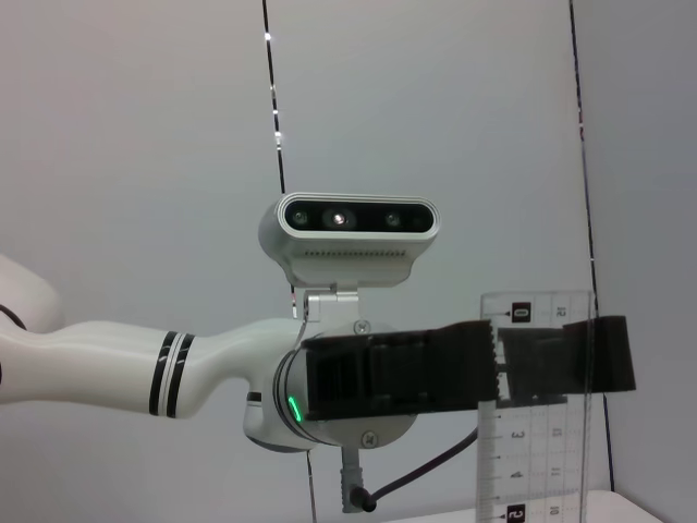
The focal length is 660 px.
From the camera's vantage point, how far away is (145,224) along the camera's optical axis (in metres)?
0.814

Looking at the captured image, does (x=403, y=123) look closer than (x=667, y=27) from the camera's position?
No

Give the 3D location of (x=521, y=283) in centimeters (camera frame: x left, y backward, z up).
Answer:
(-22.0, -87.8, -2.8)

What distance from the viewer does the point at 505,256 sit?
34.45 inches

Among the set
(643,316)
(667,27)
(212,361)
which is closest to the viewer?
(212,361)

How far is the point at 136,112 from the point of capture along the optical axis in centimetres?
81.0

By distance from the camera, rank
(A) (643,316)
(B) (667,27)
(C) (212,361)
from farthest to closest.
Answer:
(A) (643,316)
(B) (667,27)
(C) (212,361)

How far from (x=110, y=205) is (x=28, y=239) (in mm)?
102

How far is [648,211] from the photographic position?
749mm

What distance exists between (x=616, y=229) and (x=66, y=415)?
27.98 inches

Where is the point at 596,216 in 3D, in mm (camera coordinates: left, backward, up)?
(-312, -862, 61)

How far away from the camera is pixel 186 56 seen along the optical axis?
2.678 ft

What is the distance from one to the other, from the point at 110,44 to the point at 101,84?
0.050 m

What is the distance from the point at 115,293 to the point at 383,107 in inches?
16.10

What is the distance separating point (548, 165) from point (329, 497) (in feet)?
1.713

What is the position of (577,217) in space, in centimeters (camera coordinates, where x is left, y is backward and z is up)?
(-29.5, -88.3, 6.1)

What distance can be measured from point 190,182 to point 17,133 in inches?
8.10

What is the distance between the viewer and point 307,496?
85.7 centimetres

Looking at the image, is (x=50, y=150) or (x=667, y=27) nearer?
(x=667, y=27)

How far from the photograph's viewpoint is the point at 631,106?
762mm

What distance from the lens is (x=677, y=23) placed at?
66.7 cm

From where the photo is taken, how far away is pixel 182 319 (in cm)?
82.4
